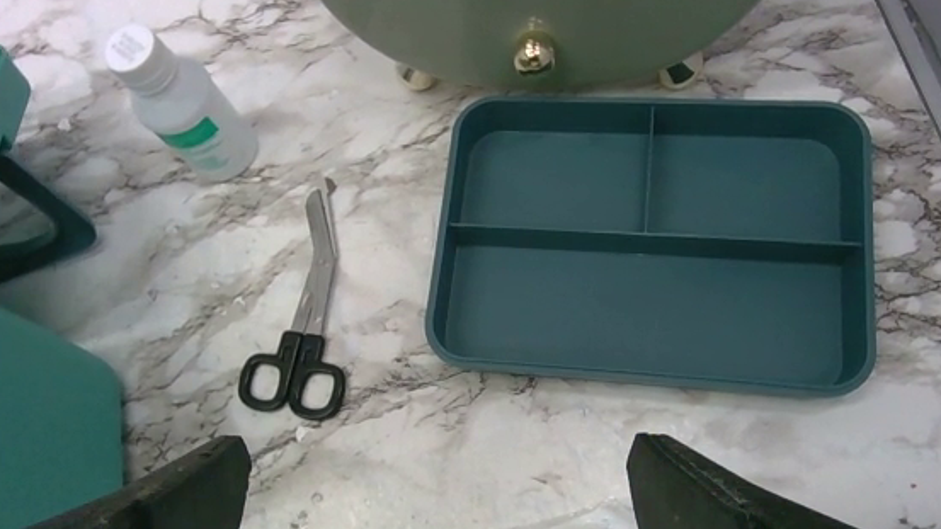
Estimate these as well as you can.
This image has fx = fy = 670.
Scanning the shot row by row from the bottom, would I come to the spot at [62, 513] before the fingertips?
Yes.
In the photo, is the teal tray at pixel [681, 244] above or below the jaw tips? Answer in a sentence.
In the photo, the teal tray at pixel [681, 244] is above the jaw tips.
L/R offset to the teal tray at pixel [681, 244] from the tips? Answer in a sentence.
The lateral move that lines the hand up with the teal tray at pixel [681, 244] is 12.1 centimeters to the right.
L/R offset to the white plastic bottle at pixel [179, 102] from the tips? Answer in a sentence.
The lateral move that lines the hand up with the white plastic bottle at pixel [179, 102] is 14.3 centimeters to the left.
